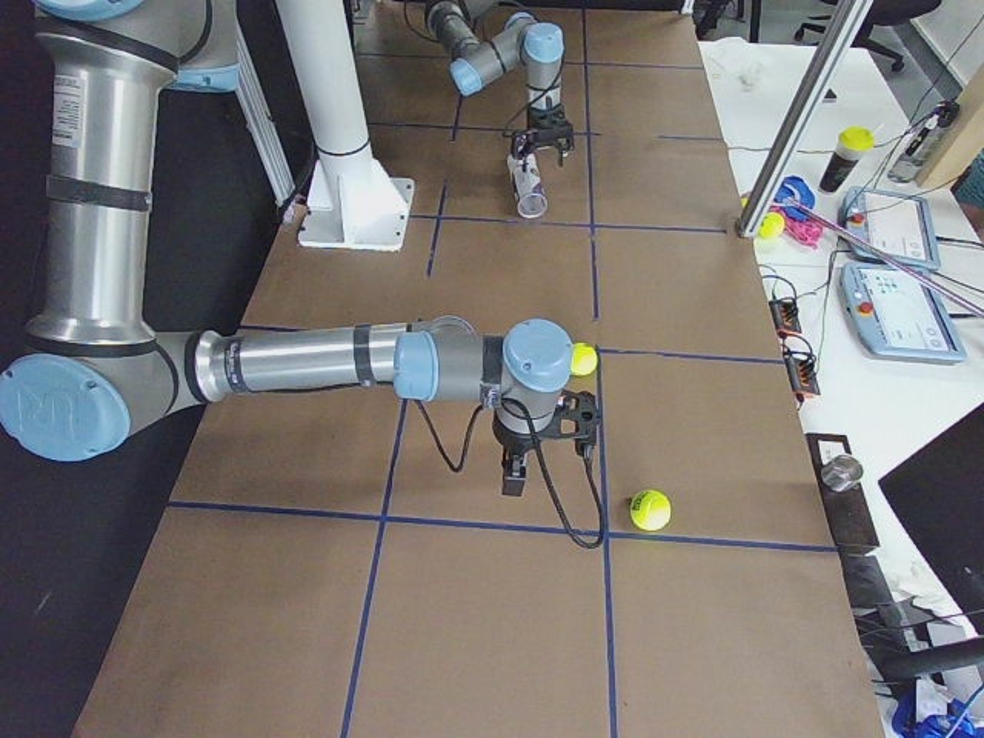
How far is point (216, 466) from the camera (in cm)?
107.7
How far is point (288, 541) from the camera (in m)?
0.997
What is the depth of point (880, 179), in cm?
171.8
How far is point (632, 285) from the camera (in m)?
1.347
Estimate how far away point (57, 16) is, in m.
0.501
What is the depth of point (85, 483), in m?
0.948
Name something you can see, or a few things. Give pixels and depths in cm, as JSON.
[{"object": "yellow lid dark bottle", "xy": [851, 145], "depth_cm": 156.8}, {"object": "white pedestal column", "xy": [351, 203], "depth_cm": 136.9}, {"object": "pink plastic toy", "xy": [798, 228], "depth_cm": 157.3}, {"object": "blue plastic toy", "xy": [795, 189], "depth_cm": 168.4}, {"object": "black orange power strip", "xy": [803, 374], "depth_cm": 128.1}, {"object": "aluminium frame post", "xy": [809, 103], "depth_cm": 113.6}]
